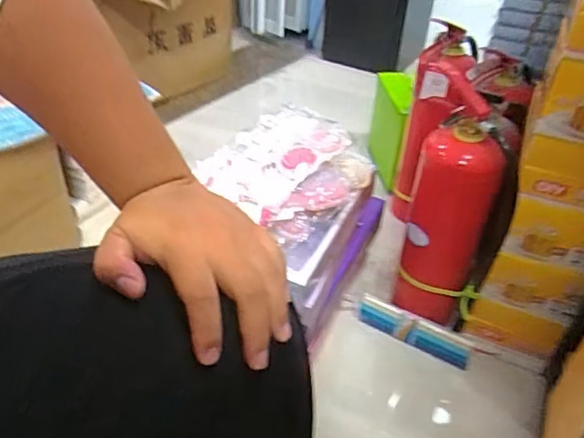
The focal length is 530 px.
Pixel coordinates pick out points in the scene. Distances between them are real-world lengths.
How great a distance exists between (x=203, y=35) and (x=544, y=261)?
1.260 metres

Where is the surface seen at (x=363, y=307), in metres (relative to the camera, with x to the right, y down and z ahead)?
(0.139, 0.171, 1.019)

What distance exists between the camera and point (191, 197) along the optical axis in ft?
1.332

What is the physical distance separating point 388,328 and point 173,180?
690mm

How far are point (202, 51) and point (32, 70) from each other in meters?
1.426

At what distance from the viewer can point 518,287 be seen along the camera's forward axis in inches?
35.56

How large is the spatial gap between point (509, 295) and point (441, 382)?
194mm

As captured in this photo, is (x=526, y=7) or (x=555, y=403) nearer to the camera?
(x=555, y=403)

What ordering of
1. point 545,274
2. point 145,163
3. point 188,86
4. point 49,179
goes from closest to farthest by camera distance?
point 145,163 → point 545,274 → point 49,179 → point 188,86

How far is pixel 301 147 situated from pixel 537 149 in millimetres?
341

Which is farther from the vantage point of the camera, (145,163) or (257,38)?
(257,38)

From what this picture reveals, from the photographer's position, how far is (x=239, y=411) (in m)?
0.414

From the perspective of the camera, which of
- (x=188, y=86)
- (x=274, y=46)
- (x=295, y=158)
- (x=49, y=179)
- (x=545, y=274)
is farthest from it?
(x=274, y=46)

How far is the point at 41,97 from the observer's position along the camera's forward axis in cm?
36.8

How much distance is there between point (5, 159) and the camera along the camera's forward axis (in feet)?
2.838

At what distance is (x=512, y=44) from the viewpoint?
105.9 cm

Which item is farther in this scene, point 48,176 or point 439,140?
point 48,176

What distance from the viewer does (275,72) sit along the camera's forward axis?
194.9 centimetres

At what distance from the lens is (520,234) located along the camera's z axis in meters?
0.835

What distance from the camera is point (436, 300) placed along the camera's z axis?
106.5 centimetres

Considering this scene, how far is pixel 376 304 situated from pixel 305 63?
1241 millimetres

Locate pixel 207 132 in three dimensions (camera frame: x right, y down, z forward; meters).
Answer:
(-0.263, -0.271, 1.642)

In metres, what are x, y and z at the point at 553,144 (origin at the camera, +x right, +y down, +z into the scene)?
(0.368, -0.104, 0.740)
